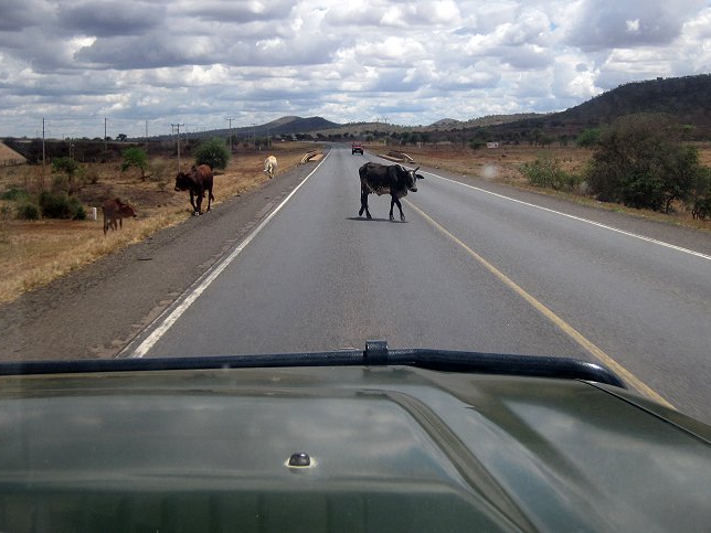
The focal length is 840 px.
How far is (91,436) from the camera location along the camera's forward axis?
9.05ft

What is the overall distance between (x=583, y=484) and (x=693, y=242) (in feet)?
59.6

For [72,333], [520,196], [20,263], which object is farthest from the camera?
[520,196]

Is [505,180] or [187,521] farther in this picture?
[505,180]

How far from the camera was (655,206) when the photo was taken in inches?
1469

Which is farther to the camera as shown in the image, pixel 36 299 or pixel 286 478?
pixel 36 299

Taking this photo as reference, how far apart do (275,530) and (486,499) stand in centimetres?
62

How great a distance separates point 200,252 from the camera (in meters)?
16.6

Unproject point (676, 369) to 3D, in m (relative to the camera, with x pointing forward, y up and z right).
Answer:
(7.90, -0.96, 3.01)

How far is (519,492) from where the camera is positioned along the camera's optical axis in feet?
8.21

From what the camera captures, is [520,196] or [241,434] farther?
[520,196]

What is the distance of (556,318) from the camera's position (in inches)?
398

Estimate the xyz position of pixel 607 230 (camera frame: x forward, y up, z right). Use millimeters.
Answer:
(21517, 930, 6446)

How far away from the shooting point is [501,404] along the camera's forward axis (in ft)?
12.3

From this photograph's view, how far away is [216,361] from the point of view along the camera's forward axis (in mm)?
4525

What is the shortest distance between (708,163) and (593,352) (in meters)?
60.6

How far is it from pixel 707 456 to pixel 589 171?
137 feet

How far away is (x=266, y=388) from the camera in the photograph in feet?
12.1

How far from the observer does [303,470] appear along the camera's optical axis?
239 cm

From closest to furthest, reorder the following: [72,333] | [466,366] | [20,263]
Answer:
[466,366], [72,333], [20,263]

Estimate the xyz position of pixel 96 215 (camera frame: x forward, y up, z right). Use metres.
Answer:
(40.69, 2.46, -12.53)

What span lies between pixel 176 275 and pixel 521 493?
38.3ft

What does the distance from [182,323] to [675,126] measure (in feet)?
113
